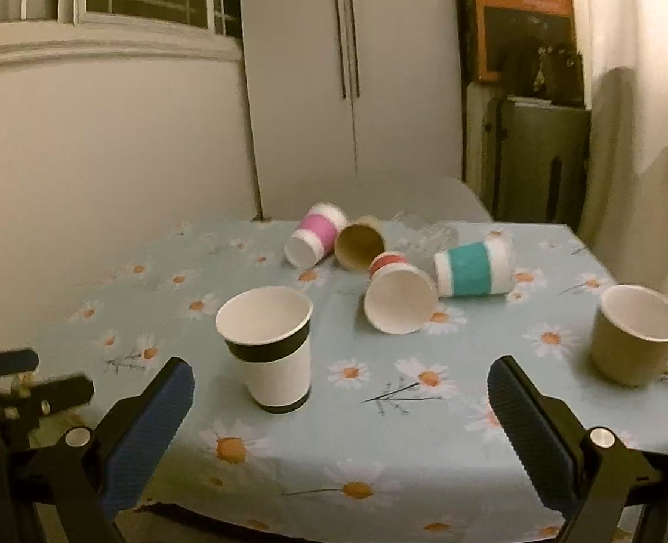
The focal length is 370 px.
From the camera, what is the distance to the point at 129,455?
2.73 inches

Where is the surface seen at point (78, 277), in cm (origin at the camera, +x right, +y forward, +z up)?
(-65.0, 76.9, -1.9)

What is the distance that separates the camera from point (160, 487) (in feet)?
1.067

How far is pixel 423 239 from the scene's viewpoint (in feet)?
1.542

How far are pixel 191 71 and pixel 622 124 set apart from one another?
1.491m

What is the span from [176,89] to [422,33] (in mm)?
1063

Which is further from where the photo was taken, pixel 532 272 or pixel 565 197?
pixel 565 197

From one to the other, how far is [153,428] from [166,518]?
699 millimetres

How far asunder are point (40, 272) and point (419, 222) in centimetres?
81.0

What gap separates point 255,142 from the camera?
1.712 m

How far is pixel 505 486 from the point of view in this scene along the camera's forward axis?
0.722ft

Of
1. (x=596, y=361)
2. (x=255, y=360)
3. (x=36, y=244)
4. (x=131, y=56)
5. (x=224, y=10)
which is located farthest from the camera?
(x=224, y=10)

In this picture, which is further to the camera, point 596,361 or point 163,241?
point 163,241

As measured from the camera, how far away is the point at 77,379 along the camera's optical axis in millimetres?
163

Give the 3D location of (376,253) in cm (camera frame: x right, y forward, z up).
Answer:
(6.0, 51.1, 2.5)

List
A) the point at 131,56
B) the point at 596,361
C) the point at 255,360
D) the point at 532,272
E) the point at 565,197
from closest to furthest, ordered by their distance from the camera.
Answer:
the point at 255,360 → the point at 596,361 → the point at 532,272 → the point at 131,56 → the point at 565,197

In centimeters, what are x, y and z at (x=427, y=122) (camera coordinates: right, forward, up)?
(42.4, 152.7, 67.6)

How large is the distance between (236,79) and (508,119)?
123.6 centimetres

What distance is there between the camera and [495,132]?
3.830ft

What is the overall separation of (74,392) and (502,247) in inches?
16.71

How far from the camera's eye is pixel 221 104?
1.437 meters

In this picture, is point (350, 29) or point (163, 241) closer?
point (163, 241)

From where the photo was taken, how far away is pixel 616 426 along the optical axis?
0.224 meters
